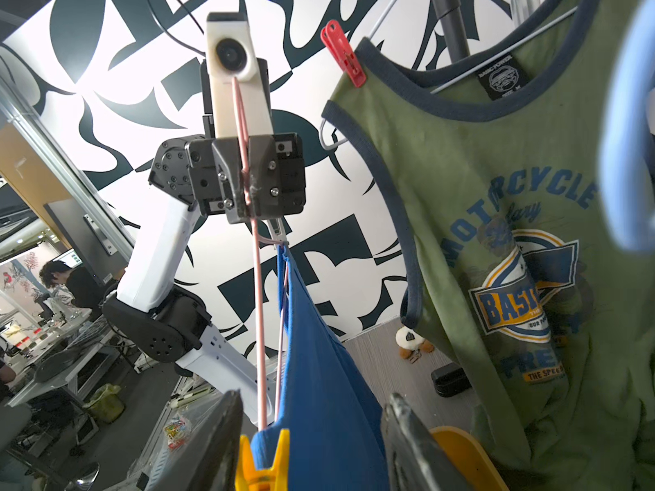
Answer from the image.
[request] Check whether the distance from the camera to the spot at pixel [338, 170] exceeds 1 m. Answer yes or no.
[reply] no
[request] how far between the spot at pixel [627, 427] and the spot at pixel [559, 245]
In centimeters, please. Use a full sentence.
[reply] The segment joining the spot at pixel [627, 427] and the spot at pixel [559, 245] has a length of 21.2 cm.
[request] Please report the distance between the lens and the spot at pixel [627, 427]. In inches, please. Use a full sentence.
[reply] Looking through the camera, the spot at pixel [627, 427] is about 13.1 in away.
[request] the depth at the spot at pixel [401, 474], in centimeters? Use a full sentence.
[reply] The distance from the camera to the spot at pixel [401, 474] is 7.9 cm.
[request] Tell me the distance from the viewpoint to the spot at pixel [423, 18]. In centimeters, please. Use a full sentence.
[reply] Relative to the camera, the spot at pixel [423, 18] sits at a depth of 56.5 cm.
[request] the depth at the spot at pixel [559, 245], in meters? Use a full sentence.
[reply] The spot at pixel [559, 245] has a depth from the camera of 0.349 m.
